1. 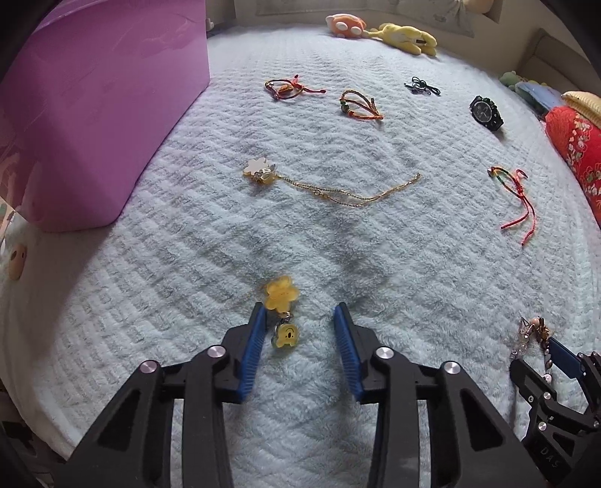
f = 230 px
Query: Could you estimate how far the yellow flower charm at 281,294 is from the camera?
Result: 0.117 m
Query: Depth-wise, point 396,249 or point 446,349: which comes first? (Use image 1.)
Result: point 446,349
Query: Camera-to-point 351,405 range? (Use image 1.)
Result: 0.096 m
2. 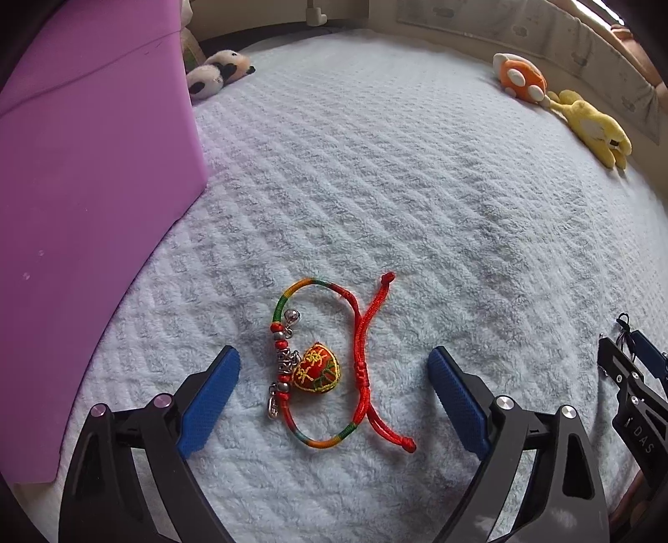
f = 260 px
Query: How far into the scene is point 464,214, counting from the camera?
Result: 0.143 m
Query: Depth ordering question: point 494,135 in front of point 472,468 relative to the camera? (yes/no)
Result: no
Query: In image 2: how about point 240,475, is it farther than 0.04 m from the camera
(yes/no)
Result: yes
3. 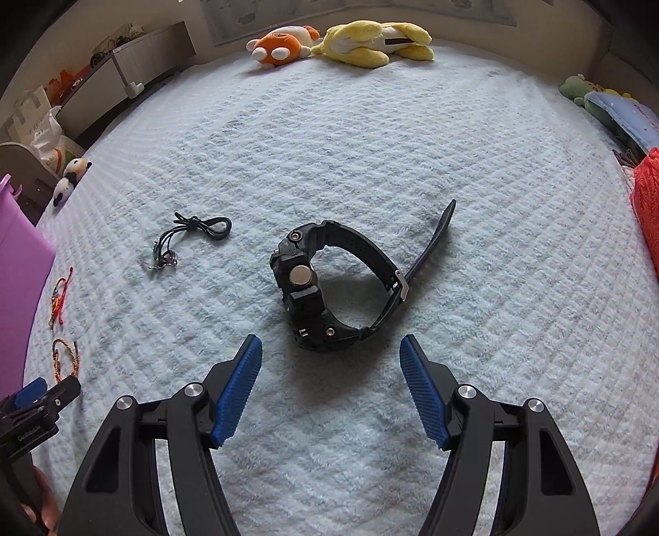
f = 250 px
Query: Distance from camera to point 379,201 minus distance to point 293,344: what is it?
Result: 0.042 m
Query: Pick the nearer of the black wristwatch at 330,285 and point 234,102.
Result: the black wristwatch at 330,285
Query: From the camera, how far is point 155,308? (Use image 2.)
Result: 0.119 m
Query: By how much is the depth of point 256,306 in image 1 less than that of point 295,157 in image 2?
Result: 0.061 m
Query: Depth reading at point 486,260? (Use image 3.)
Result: 0.151 m
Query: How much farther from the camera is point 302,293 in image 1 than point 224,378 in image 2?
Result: 0.033 m
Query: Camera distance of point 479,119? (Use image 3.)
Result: 0.241 m
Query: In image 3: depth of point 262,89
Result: 0.329 m
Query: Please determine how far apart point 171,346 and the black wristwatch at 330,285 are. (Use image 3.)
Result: 0.115 m
